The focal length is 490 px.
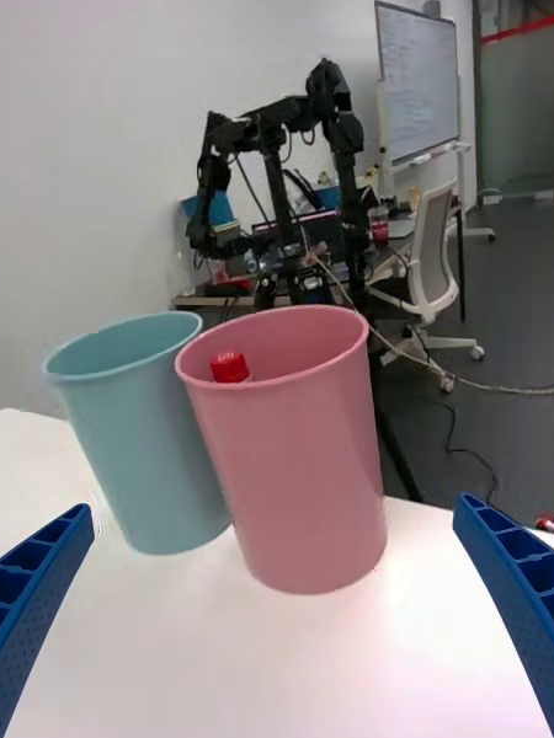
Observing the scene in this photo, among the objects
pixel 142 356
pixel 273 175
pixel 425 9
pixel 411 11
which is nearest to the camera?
pixel 142 356

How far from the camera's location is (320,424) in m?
0.36

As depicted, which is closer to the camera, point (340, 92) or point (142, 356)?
point (142, 356)

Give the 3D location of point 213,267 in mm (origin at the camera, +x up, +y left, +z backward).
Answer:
(437, 274, -2091)

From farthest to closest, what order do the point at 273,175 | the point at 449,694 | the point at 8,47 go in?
the point at 8,47 → the point at 273,175 → the point at 449,694

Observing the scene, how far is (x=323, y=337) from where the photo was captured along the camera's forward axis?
469 mm

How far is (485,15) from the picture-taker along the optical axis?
5718 mm

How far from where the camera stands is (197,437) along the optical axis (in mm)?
486

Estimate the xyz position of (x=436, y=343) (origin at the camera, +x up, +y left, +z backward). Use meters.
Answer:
(0.135, -0.857, -2.616)

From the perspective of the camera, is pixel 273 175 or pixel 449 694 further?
pixel 273 175

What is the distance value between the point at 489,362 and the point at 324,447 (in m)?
2.39

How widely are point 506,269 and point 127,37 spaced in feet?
10.13

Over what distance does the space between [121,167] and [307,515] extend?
177.6cm

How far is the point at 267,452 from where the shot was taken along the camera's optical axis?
1.197 ft

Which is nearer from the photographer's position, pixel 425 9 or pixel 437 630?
pixel 437 630

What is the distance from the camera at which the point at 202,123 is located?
2.14 m

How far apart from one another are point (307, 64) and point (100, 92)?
1.55 meters

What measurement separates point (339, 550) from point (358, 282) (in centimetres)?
61.8

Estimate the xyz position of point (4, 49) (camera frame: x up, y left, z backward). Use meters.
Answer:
(0.965, 0.823, -1.446)

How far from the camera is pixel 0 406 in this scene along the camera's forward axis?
59.56 inches

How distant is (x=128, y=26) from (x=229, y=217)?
0.78m

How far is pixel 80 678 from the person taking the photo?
40.0cm

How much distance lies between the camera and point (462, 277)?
3.04 metres
